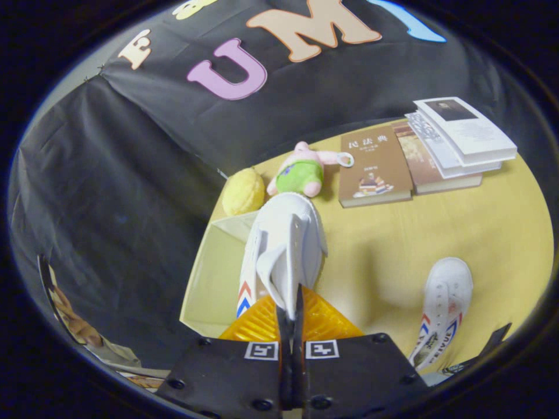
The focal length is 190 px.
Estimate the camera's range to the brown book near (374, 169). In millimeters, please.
396 mm.

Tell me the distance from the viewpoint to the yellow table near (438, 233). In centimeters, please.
26.1 cm.

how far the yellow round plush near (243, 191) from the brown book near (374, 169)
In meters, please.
0.381 m.

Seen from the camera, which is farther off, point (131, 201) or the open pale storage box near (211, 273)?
Point (131, 201).

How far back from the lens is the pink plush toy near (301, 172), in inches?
17.5 in.

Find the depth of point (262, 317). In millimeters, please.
93 mm.

